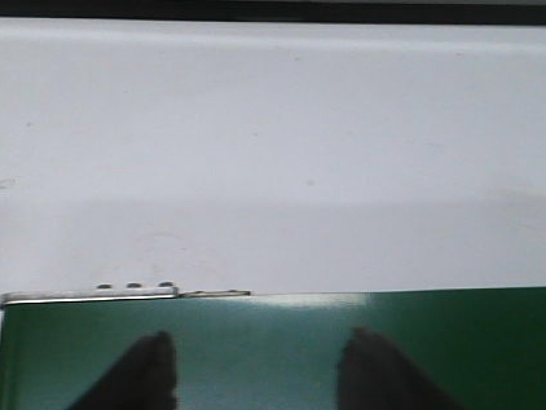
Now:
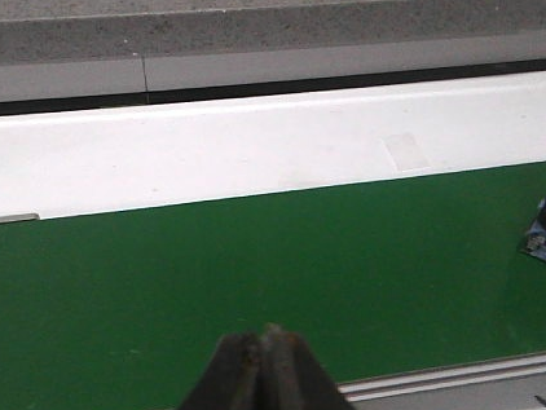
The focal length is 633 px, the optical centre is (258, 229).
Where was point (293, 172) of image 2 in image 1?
[504, 174]
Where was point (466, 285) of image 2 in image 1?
out of view
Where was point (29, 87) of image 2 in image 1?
out of view
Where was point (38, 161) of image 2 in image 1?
[152, 110]
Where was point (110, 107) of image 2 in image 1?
[250, 23]
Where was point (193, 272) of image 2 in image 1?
out of view
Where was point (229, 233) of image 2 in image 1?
[455, 357]
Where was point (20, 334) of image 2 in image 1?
out of view
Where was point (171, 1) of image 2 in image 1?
out of view
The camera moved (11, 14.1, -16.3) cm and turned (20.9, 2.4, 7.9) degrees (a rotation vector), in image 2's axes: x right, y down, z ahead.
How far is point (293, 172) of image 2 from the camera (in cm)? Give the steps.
Match in image 1: (504, 174)
Lens distortion: small
Without the rotation = (504, 174) rotated by (-20.9, -2.4, -7.9) degrees = (486, 375)
Shift in y = 375 - 172 = 203 px
Pixels from centre = 375 - 229 = 146 px
Depth = (focal length * move down - pixels from centre * move ahead) / shift = (633 * 14.1 - 146 * (-16.3)) / 203 = (8925.3 - (-2379.8)) / 203 = 11305.1 / 203 = 55.7 cm
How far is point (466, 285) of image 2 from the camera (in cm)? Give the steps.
Match in image 1: out of view, so can't triangulate
Depth by eye ~ 39.0 cm
